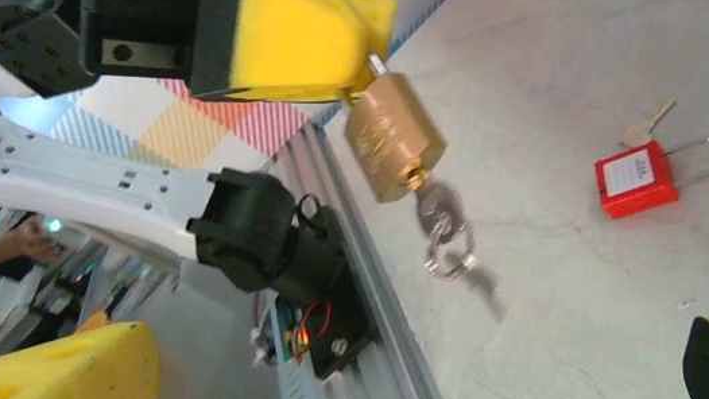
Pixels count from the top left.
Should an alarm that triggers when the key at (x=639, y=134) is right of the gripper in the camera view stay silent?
No
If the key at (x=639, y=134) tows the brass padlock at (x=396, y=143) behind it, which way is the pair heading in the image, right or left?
Right
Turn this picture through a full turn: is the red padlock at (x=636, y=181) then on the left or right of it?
Right
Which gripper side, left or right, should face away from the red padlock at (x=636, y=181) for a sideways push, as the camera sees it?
Left
